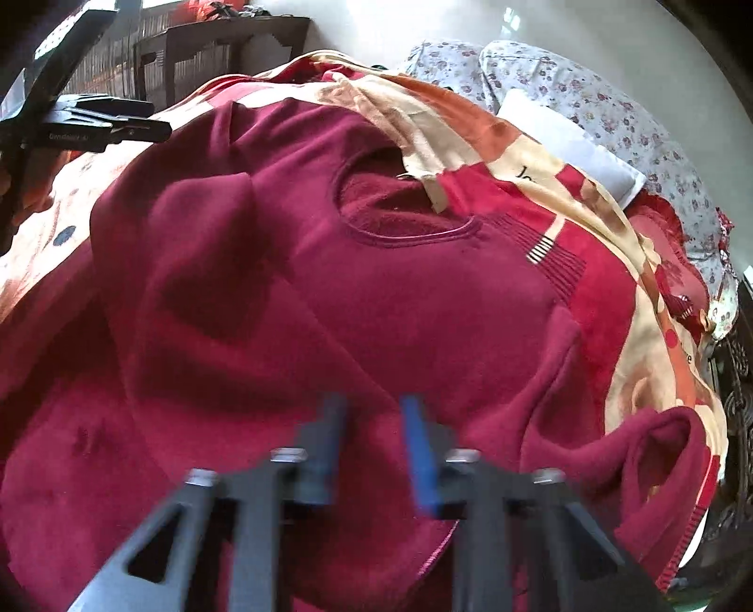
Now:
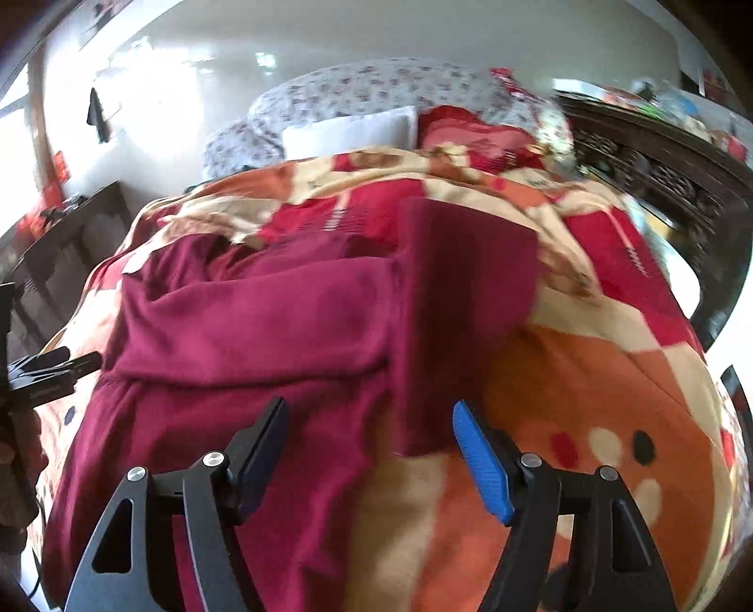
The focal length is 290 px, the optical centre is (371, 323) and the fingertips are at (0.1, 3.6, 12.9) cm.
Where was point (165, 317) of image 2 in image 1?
[236, 205]
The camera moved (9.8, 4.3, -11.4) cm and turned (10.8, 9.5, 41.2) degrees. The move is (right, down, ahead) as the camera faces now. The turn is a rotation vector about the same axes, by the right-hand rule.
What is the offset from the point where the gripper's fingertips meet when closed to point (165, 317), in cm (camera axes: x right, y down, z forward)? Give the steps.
Same point in image 1: (236, 205)
Lens distortion: large, but it mostly cancels out here
Corrected for the turn = (236, 205) rotated by (-10.8, -9.5, -41.2) degrees = (149, 394)
Disparity in y = 394 − 317 = 77 px
Pixels from centre = 394 − 323 = 71 px
Depth = (focal length × move down − pixels from centre × move ahead) / disparity = (290 × 4.3 − 71 × (-11.4)) / 77 = (1247 − (-809.4)) / 77 = 2056.4 / 77 = 26.7 cm
Right of the camera ≈ -23.2 cm
Down from the camera ≈ -0.8 cm
From the fingertips = (right, down, depth) − fingertips = (-23.2, -0.8, 26.7) − (0.1, 3.6, 12.9) = (-23.3, -4.4, 13.8) cm
Between the fingers? no
